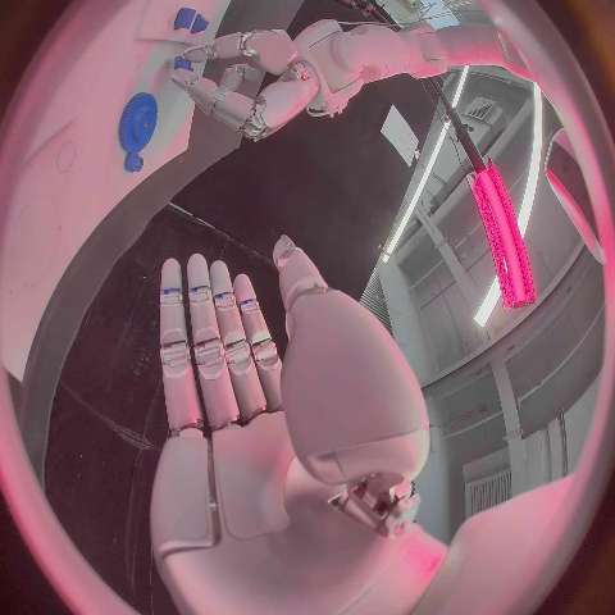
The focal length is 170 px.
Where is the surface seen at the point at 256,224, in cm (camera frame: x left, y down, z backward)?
(23.1, -34.8, -85.5)

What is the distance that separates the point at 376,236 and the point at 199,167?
1007 mm

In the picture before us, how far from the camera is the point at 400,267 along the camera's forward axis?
2920mm

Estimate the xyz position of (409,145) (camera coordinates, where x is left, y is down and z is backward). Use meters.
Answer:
(-0.698, -0.836, -0.795)

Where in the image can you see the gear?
[137, 124]

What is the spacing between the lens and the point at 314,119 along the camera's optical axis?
68.0cm

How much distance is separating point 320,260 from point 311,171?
1.356 feet

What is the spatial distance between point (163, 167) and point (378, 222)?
1089mm

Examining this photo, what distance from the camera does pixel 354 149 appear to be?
0.775m

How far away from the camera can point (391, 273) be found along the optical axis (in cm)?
246.8

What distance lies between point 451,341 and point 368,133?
239.6 cm

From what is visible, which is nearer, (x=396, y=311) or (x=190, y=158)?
(x=190, y=158)

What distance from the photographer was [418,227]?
2.539 m

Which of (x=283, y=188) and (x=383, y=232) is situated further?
(x=383, y=232)

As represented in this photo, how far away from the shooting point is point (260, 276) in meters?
0.892

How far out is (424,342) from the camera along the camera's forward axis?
214.3 cm

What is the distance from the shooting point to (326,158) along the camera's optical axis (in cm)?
77.7
